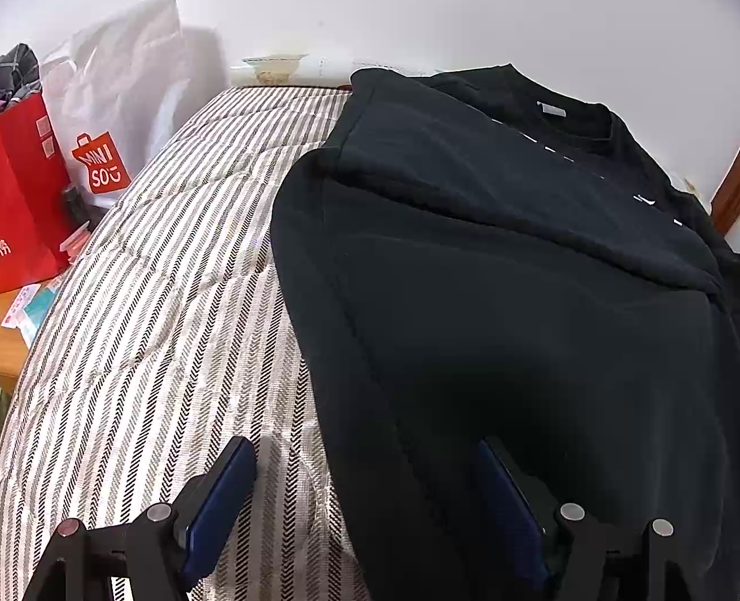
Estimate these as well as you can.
**Question:** Tell me how far into the scene the striped bedcover near (145,325) sits, measured from the camera.
**Answer:** Close to 5.3 inches.

**Question:** Tell me how far into the scene the black sweatshirt near (512,308) sits, measured from the camera.
**Answer:** Close to 6.1 inches.

**Question:** Tell me how far into the scene pixel (157,548) sits, measured from the camera.
**Answer:** Close to 1.9 inches.

**Question:** Tell me how far into the scene pixel (172,473) sits, measured from the camera.
**Answer:** Close to 3.8 inches.

**Question:** Tell me how far into the scene pixel (157,242) sits, measured from the camera.
**Answer:** Close to 6.7 inches.

**Question:** Tell me how far into the scene pixel (513,102) sits, measured from the camera.
**Answer:** Close to 13.8 inches.

**Question:** Which lies at a shorter distance from the camera: pixel (116,591) or pixel (437,139)?
**Answer:** Pixel (116,591) is closer.

**Question:** Find the depth of pixel (469,115).
**Answer:** I'd say 11.0 inches.

